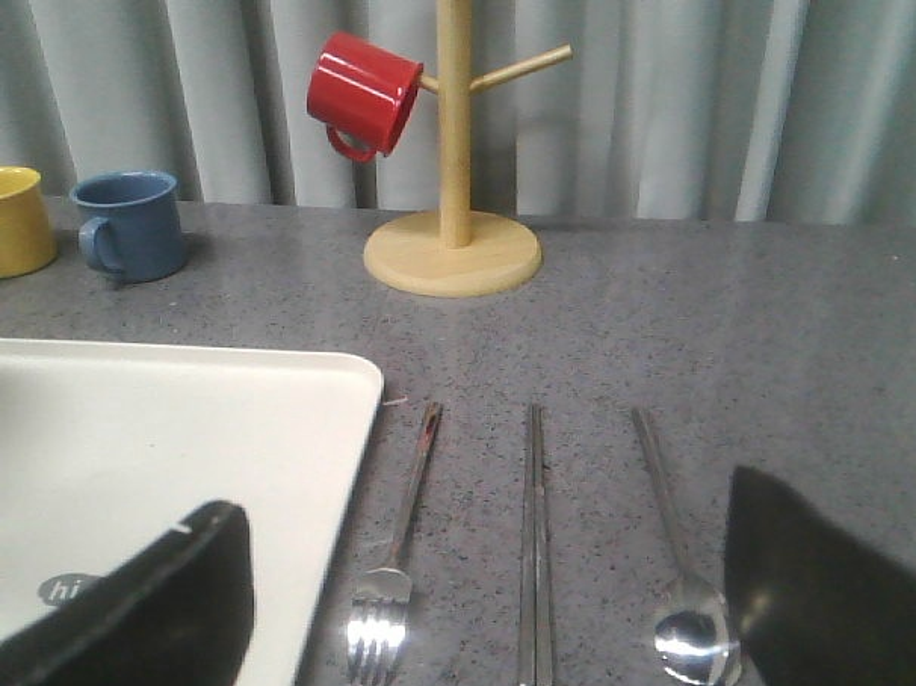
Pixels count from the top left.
Which way should the end effector shift to line up with the tray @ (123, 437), left or right? Format: JSON

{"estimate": "left"}

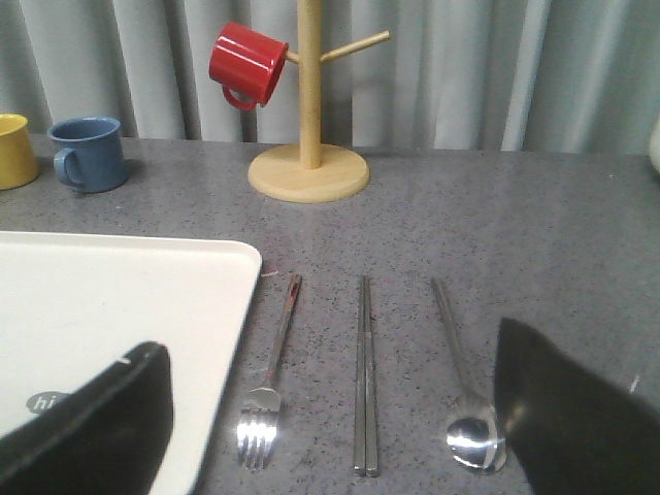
Which way should the end effector shift to line up with the fork, left or right? Format: JSON

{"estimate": "left"}

